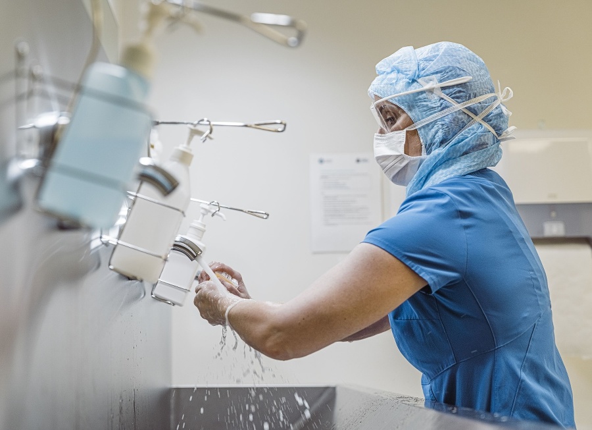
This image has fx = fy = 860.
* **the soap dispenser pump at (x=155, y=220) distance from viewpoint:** 4 ft.
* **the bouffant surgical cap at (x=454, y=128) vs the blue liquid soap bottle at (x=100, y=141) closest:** The blue liquid soap bottle.
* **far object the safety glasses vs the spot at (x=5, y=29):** The safety glasses.
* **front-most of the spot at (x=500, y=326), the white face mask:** The spot at (x=500, y=326).
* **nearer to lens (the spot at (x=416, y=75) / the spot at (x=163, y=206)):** The spot at (x=163, y=206).
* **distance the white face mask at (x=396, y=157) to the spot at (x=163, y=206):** 2 ft.
